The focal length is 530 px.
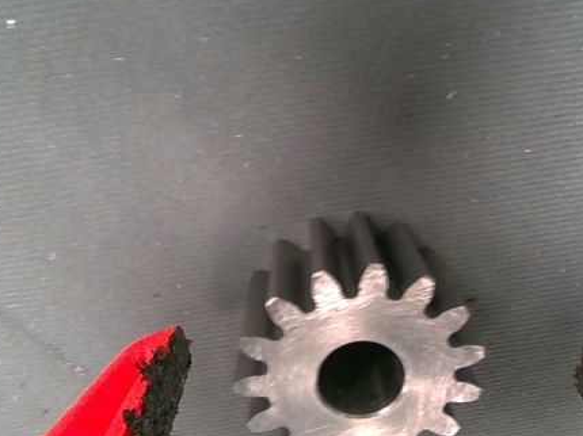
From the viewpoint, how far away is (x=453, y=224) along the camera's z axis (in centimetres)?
10.3

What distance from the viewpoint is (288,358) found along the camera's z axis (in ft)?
0.277

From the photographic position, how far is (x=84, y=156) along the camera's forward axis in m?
0.099

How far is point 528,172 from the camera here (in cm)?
9.9

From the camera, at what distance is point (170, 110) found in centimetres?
9.6

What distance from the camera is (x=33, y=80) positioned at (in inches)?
3.75

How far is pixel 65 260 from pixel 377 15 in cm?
7.5

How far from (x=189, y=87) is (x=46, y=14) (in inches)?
1.01

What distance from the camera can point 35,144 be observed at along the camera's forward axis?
99 millimetres

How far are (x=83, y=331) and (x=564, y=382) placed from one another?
107mm

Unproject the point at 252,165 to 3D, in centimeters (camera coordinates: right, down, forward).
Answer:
(-0.7, -1.0, 9.9)

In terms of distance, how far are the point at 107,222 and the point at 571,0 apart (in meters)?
0.094

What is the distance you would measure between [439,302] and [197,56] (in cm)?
5.9

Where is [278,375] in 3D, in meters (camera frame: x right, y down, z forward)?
(-0.002, 0.026, 0.085)

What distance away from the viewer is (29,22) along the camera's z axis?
92mm

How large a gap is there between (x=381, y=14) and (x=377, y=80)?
0.011 metres

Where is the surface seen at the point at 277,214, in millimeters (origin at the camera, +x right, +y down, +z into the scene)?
(-3, -1, 103)

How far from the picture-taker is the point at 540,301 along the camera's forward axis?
10.9 centimetres
